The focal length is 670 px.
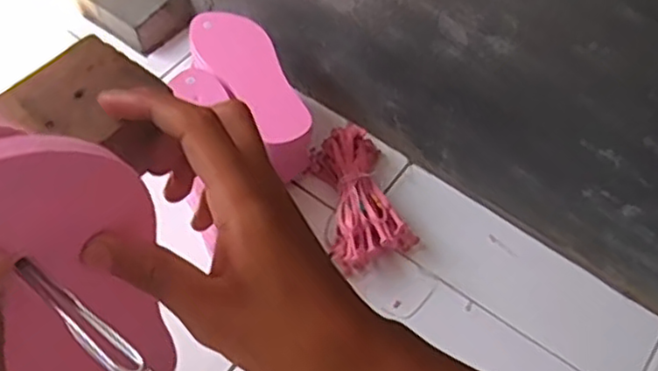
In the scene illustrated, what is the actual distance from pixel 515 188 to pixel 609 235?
0.126 metres

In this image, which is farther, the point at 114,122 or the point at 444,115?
the point at 444,115

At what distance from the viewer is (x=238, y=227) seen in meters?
0.274

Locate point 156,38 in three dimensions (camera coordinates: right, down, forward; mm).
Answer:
(-267, -227, 1043)

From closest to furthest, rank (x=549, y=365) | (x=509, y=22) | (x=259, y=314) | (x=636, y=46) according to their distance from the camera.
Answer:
1. (x=259, y=314)
2. (x=636, y=46)
3. (x=509, y=22)
4. (x=549, y=365)

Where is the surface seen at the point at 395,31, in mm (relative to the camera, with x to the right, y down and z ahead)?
(83, -190, 835)

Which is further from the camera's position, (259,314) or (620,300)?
(620,300)

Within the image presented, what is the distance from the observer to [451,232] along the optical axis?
917 millimetres

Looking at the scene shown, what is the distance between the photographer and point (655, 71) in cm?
64.5

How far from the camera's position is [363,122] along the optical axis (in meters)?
0.998

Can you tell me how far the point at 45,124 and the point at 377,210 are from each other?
61.0 cm

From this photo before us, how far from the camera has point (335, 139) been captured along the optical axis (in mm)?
924

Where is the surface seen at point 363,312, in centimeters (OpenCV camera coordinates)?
(1.6, 5.8, 30.7)

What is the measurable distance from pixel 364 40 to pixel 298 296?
2.140 ft

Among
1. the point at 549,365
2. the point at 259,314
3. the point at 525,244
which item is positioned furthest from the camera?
the point at 525,244

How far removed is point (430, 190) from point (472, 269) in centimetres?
13.2

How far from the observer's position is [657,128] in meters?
0.683

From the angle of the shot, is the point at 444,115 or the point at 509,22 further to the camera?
the point at 444,115

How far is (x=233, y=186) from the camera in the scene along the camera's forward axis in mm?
277

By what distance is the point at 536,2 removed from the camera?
2.218 feet

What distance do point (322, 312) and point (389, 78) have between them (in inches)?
25.84

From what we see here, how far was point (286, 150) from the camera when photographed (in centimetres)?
86.4

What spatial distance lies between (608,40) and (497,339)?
1.252 feet
